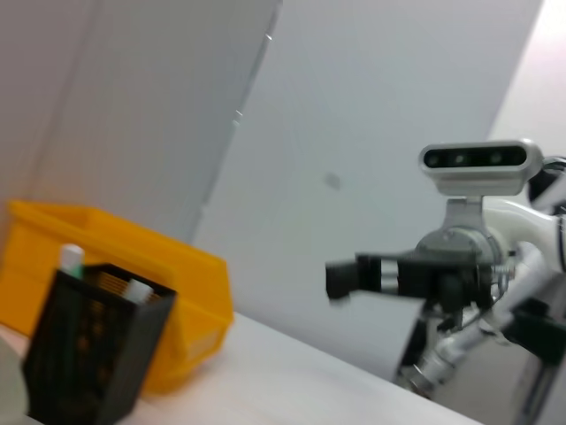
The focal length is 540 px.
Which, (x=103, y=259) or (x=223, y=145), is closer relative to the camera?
(x=103, y=259)

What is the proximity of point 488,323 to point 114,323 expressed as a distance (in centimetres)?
168.4

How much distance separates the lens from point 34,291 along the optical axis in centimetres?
51.2

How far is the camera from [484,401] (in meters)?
2.382

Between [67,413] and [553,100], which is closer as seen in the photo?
[67,413]

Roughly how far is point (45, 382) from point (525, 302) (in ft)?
5.805

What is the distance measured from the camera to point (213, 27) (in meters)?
0.750

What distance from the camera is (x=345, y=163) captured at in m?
0.872

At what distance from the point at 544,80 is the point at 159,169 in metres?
2.068

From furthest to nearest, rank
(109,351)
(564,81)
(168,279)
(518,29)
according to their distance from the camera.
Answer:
(564,81) > (518,29) > (168,279) > (109,351)

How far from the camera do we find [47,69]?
51.1cm

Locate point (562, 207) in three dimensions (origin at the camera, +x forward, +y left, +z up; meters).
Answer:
(1.945, -1.022, 0.025)

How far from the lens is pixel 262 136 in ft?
2.963

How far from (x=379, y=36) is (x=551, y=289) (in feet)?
4.377

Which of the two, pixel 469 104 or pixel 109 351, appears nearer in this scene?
pixel 109 351

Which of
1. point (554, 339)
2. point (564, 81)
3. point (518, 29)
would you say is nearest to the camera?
point (518, 29)

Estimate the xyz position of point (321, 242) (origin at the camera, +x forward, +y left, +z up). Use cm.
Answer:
(87.7, -7.3, -4.5)

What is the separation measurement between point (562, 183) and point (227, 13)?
1613 mm

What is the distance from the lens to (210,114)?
825 millimetres

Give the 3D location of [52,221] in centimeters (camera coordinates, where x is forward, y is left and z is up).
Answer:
(50.1, 20.7, -0.7)

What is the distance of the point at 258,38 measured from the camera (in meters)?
0.885

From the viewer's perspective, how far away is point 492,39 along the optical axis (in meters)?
0.830

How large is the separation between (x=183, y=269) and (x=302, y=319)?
332mm
